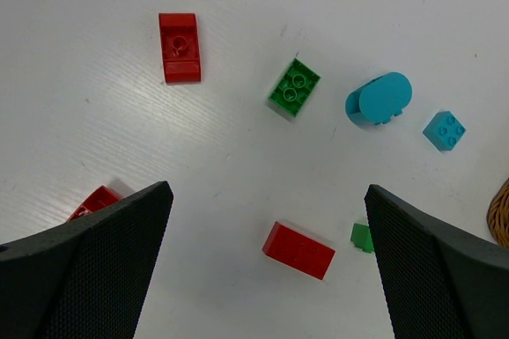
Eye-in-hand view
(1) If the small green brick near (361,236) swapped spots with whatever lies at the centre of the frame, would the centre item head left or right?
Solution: Right
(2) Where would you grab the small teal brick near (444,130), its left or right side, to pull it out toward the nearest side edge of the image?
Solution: Right
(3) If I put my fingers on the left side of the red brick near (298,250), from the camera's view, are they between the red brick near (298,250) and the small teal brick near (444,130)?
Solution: No
